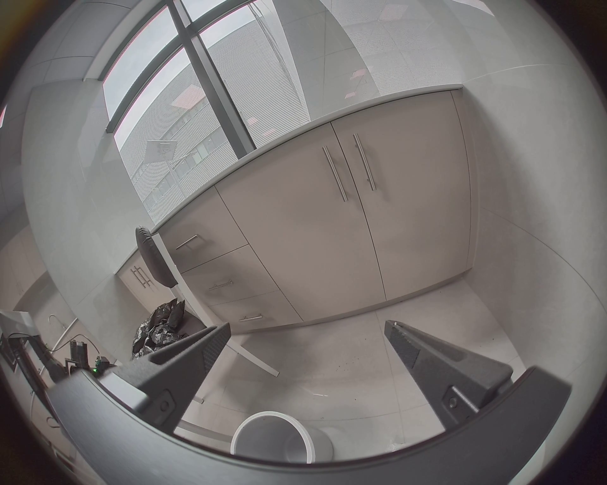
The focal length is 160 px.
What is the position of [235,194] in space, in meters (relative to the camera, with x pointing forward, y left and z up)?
(0.454, 0.204, 0.144)

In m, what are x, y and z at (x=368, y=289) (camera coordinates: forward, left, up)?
(0.580, -0.245, -0.174)

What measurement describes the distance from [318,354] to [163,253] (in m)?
0.716

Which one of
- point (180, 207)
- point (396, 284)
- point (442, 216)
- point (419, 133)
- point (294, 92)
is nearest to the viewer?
point (419, 133)

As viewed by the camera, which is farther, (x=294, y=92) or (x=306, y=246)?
(x=294, y=92)

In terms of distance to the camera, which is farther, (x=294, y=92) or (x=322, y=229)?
(x=294, y=92)

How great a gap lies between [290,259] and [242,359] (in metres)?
0.705

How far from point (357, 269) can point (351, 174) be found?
12.23 inches

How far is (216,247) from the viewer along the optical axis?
1.819ft

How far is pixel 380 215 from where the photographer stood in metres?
0.443

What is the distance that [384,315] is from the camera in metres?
0.669

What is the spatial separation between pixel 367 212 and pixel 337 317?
56.4 cm

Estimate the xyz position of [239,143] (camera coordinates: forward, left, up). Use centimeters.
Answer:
(75.2, 34.2, 52.5)

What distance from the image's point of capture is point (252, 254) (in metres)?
0.553

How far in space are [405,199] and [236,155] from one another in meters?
0.823

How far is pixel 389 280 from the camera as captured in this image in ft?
1.814

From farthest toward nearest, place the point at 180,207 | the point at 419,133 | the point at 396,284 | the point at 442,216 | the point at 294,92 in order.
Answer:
the point at 294,92
the point at 396,284
the point at 180,207
the point at 442,216
the point at 419,133

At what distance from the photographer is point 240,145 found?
755 mm

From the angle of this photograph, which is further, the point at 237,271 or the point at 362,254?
the point at 237,271

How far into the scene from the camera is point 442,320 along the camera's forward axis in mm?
503

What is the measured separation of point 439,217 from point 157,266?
830 millimetres

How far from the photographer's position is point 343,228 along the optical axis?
475 mm

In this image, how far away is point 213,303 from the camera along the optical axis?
2.382ft
